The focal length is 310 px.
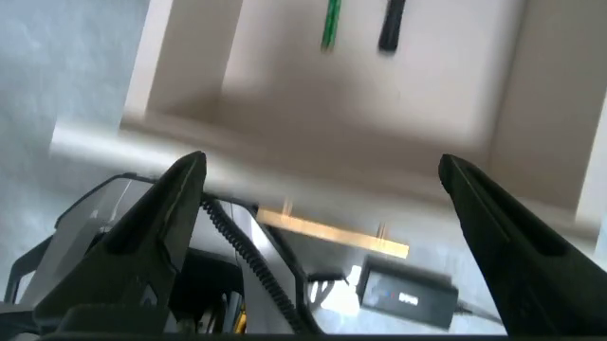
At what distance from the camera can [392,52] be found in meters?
0.335

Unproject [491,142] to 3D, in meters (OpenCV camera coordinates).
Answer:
(0.206, -0.030, 0.334)

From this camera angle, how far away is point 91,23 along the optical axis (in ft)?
2.435

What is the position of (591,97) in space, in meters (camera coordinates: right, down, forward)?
(0.204, -0.051, 0.216)

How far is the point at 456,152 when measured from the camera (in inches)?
13.48

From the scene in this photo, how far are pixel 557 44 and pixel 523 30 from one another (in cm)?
7.2

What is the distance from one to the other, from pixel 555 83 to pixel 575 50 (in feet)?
0.087

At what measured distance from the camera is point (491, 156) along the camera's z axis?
1.078 feet

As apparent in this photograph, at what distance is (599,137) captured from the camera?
0.669 ft

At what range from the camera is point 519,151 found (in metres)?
0.284

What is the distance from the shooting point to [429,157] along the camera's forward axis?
0.340 m

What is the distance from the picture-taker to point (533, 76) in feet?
0.943

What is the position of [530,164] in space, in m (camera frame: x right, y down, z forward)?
(0.196, -0.005, 0.263)

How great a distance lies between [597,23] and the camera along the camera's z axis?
226mm
